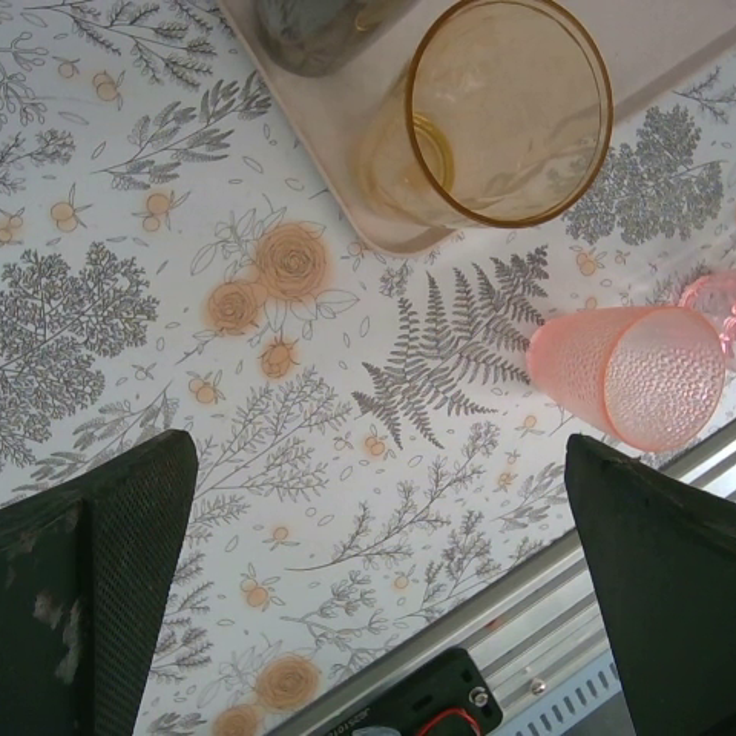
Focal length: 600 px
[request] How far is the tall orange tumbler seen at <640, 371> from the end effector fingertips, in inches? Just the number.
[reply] 8.3
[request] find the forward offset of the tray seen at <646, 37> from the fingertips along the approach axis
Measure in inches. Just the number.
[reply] 12.9
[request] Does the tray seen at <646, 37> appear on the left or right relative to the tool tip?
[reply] right
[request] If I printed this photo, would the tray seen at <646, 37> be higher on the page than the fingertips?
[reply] yes
